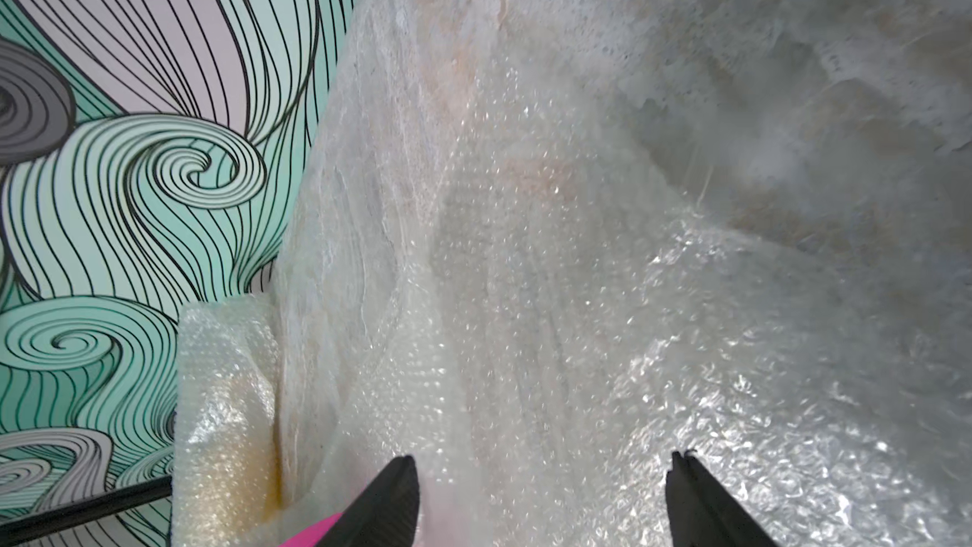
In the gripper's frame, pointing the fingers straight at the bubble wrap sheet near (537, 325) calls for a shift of 0.1 cm to the right and 2.8 cm down.
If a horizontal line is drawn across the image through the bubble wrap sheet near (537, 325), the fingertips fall below it.
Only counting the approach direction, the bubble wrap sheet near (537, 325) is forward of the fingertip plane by 10.3 cm.
